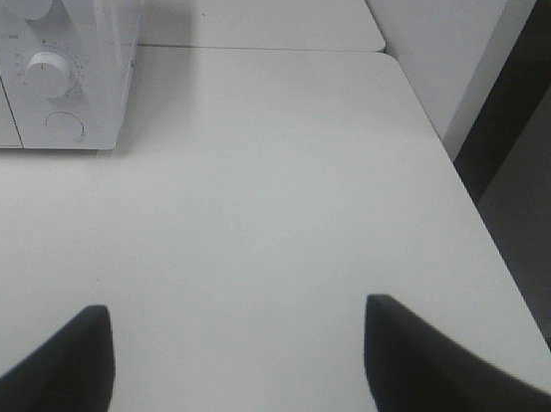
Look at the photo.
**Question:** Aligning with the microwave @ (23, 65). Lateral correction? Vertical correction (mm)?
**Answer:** 174 mm to the left / 29 mm up.

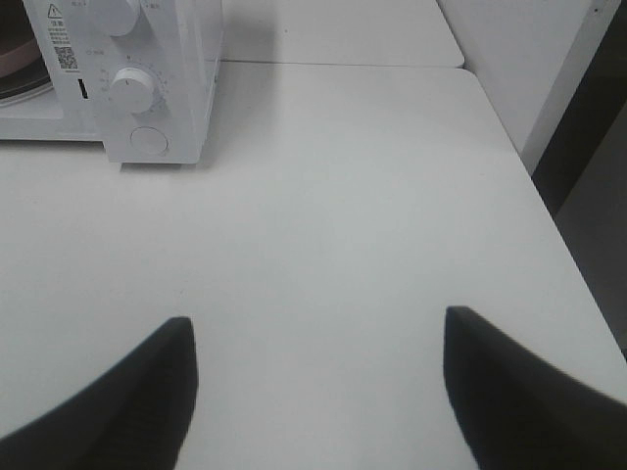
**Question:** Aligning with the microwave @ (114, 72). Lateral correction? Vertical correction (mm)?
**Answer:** 167 mm to the left / 36 mm up.

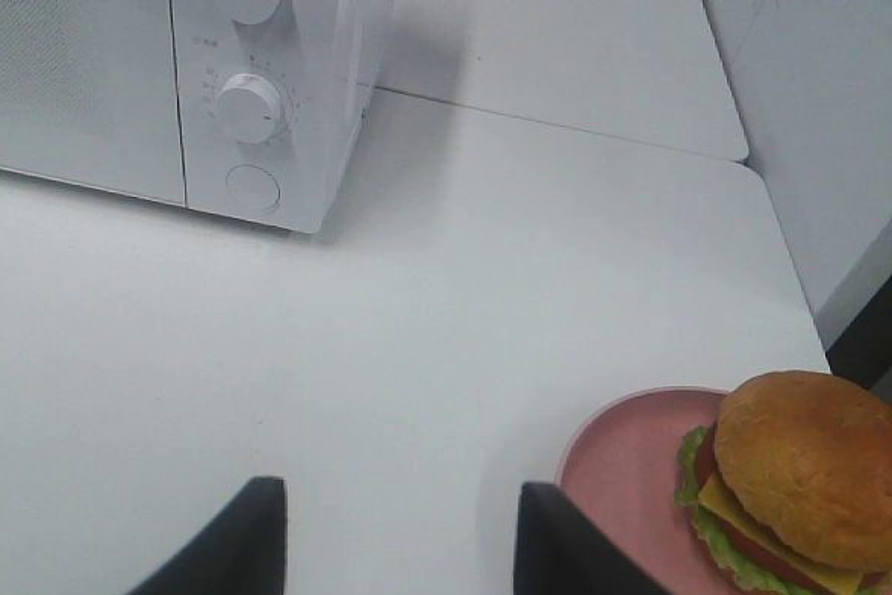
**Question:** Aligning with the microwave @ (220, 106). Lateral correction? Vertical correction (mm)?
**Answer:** 100 mm to the left / 40 mm up.

